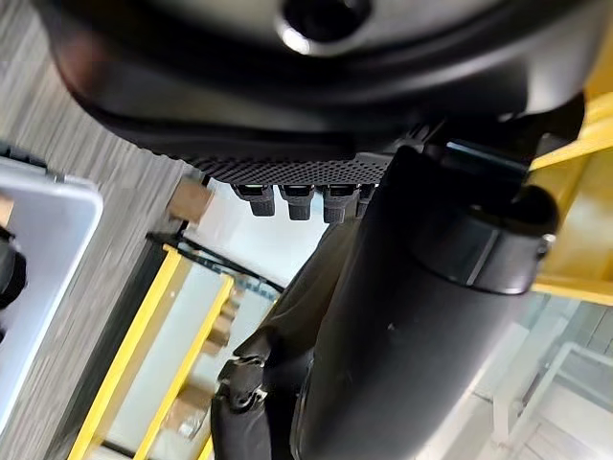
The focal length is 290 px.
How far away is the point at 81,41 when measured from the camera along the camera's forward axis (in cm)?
4.4

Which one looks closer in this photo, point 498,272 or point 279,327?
point 498,272

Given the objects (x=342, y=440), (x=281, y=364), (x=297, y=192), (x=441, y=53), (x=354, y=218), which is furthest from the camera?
(x=281, y=364)

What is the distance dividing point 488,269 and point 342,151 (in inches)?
1.56

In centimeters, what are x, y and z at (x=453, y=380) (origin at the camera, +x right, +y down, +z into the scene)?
(3.3, 3.5, 7.4)

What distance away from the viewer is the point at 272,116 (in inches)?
2.27

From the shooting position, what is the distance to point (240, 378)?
0.197 m

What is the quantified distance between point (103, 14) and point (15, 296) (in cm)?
68.5

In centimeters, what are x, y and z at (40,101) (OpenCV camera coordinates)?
(-80.0, -40.3, 80.7)

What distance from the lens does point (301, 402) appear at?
0.114 metres

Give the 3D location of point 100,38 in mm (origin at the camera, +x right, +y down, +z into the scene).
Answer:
(-35, -32, 45)

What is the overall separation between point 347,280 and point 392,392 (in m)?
0.034

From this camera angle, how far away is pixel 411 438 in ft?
0.289

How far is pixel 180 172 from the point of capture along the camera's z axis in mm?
1850

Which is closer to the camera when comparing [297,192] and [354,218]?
[297,192]

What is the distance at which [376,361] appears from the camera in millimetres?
78

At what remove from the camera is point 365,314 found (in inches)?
2.88

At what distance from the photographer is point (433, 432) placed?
0.087m

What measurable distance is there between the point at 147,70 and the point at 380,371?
8.5 cm

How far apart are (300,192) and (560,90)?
97 mm

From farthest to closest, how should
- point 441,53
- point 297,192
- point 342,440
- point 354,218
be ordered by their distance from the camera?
point 354,218 → point 297,192 → point 342,440 → point 441,53

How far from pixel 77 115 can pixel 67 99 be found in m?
0.071

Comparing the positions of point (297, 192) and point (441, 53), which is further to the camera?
point (297, 192)
